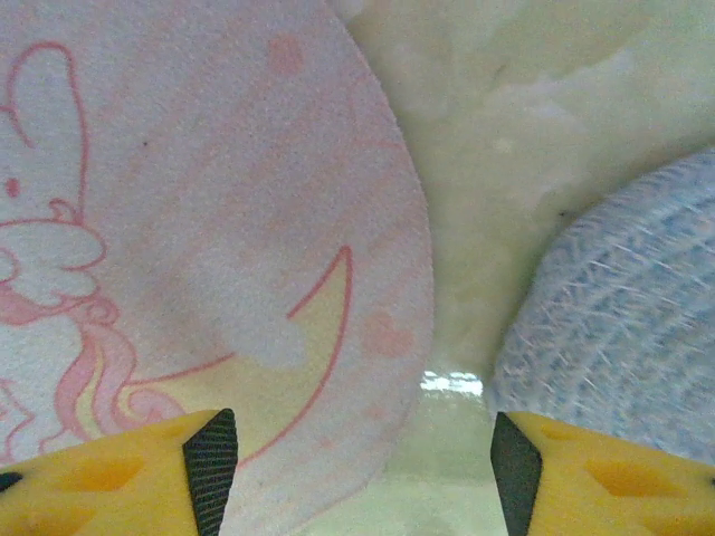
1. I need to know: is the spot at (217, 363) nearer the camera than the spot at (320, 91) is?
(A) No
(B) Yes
(A)
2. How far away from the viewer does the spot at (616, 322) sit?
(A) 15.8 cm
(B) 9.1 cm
(B)
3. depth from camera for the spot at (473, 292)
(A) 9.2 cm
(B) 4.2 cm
(A)
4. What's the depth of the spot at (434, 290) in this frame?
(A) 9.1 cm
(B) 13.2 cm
(A)
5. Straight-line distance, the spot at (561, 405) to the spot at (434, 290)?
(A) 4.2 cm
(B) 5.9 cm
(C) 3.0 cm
(A)
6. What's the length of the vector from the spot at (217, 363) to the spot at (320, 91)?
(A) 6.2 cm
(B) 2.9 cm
(A)
